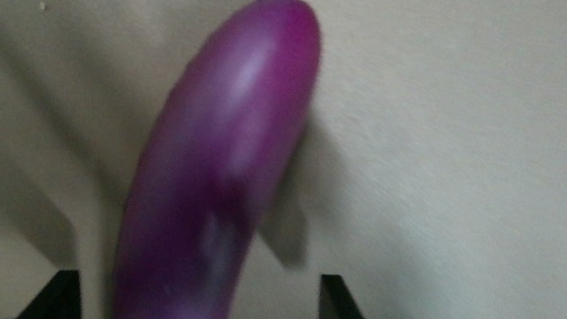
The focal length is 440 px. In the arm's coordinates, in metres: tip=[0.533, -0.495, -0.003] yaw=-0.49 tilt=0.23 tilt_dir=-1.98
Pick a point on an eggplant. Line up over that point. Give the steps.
Eggplant: pixel (212, 201)
Where the gripper would land: (200, 301)
Offset right in the image ≈ 0.006 m
Offset up in the image ≈ 0.060 m
Image right, in the arm's axes = (cos(yaw), sin(yaw)) = (cos(-0.49), sin(-0.49)) = (0.882, -0.471)
Image up, in the arm's axes = (-sin(yaw), cos(yaw)) = (0.471, 0.882)
Move = offset right × image right + offset up × image up = 0.006 × (0.882, -0.471) + 0.060 × (0.471, 0.882) = (0.034, 0.050) m
New position = tip + move = (0.533, -0.495) + (0.034, 0.050) = (0.567, -0.445) m
Length of the move = √(0.034² + 0.050²) = 0.060 m
Already lined up (within 0.02 m)? 0.060 ≥ 0.02, so no
